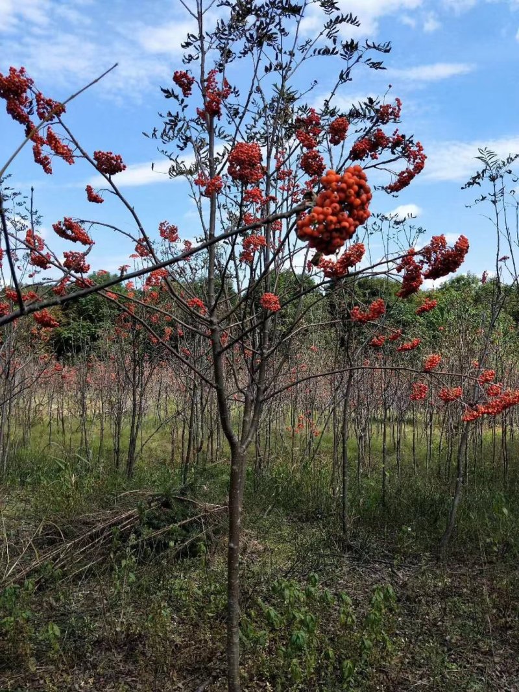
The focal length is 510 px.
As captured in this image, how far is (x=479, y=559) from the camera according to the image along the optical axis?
4.57 meters

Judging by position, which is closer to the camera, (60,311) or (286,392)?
(286,392)

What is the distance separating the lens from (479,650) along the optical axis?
3404 millimetres

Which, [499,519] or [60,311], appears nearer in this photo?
[499,519]

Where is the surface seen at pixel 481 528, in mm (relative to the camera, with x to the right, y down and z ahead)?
(2178, 1787, 5008)

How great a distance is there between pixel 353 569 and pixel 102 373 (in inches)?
279

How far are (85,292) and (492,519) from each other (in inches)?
202

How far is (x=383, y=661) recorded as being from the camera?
125 inches

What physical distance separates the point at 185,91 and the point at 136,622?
3432 mm

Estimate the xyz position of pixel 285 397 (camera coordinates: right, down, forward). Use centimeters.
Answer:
(46, 94, 925)

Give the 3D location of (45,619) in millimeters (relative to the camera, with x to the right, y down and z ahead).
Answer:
(-1470, 1878, 3504)

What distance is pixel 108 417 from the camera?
39.1 feet

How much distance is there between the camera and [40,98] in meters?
2.45

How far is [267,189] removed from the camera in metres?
3.83

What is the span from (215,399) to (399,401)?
10.8 feet

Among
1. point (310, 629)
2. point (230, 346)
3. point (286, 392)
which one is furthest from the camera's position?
point (286, 392)

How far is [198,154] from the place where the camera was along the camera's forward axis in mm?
3270

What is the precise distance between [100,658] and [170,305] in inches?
224

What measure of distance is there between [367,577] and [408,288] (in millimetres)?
2730

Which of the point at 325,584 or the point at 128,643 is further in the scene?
the point at 325,584

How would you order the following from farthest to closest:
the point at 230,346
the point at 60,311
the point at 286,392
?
the point at 60,311 > the point at 286,392 > the point at 230,346

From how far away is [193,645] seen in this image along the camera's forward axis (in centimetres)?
328

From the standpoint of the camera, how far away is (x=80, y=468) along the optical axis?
22.0 ft
